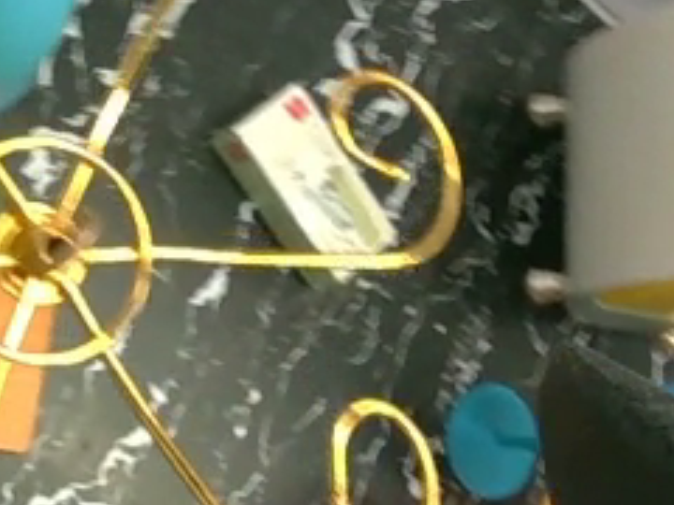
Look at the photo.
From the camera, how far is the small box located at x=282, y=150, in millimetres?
642 millimetres
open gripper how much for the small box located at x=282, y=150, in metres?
0.063 metres
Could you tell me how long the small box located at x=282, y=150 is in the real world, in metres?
0.099 metres
